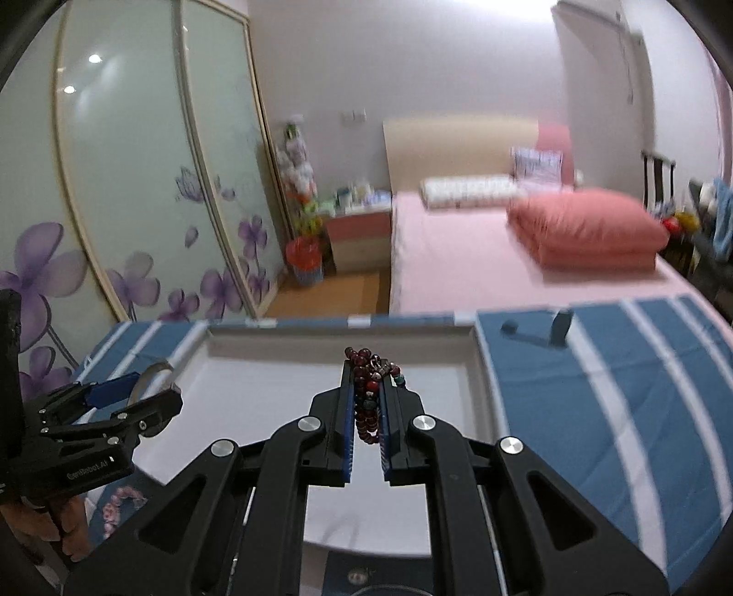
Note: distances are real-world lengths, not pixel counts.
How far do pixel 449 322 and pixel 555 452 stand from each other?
0.163 metres

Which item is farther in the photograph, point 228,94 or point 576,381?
point 228,94

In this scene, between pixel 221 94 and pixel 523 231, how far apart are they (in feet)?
6.210

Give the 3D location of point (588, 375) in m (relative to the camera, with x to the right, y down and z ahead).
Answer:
(0.223, 0.078, 0.211)

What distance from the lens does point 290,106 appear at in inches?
68.22

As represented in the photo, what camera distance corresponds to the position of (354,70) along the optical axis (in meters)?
1.555

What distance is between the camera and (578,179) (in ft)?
5.270

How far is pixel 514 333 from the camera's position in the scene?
11.29 inches

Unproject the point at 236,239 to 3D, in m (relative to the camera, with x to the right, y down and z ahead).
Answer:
(-0.770, -0.347, 1.532)

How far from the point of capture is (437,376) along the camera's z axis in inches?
10.09

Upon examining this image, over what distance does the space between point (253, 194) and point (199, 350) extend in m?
1.697

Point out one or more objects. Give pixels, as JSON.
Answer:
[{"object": "dark red beaded bracelet", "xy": [369, 404]}]

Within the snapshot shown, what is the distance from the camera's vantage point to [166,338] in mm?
385

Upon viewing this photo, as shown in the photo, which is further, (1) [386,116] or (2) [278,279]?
(2) [278,279]

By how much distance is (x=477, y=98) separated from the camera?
155.7cm

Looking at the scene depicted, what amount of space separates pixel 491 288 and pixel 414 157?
4.362 feet

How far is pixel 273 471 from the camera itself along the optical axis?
0.178 feet
